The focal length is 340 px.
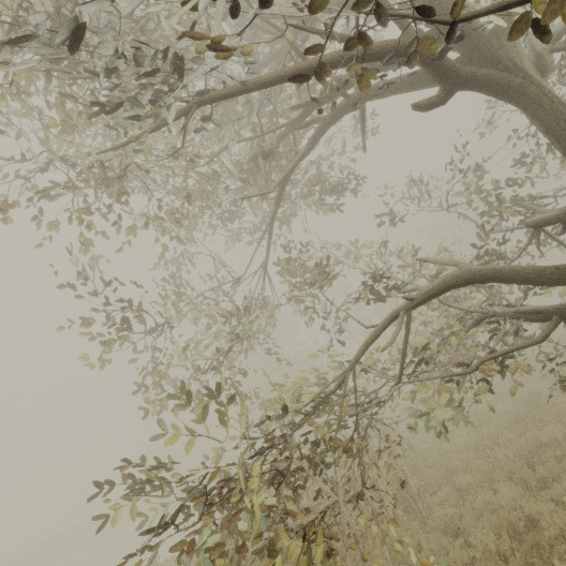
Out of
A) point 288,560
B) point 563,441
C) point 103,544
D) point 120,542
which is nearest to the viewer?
point 288,560

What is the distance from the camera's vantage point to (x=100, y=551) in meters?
26.6

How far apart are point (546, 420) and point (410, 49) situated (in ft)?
35.4

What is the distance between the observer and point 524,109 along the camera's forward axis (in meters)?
3.65

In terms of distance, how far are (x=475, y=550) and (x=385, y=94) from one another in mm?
7678

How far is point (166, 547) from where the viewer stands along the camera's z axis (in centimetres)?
1956

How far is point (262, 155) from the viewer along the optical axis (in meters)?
5.16

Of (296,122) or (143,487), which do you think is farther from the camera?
(296,122)

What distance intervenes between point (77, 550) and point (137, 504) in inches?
274

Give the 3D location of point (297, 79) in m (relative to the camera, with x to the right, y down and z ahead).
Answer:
(0.10, -1.33, 2.21)

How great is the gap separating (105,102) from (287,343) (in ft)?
111

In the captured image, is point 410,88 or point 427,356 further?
point 427,356

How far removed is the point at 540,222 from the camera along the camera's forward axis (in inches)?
173

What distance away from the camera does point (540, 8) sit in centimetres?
134

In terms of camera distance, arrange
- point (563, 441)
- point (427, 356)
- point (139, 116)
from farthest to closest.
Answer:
point (563, 441), point (427, 356), point (139, 116)

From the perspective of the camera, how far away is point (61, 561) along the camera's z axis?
29575 millimetres

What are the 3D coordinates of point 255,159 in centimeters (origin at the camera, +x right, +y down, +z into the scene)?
(-41, -190, 522)

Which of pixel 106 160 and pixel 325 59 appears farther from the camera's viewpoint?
pixel 106 160

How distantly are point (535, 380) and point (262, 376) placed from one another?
20.6 metres

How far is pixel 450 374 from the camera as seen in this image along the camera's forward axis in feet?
14.0

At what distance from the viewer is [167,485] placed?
467 cm

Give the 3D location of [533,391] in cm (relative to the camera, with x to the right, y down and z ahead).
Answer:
(903, 390, 1217)
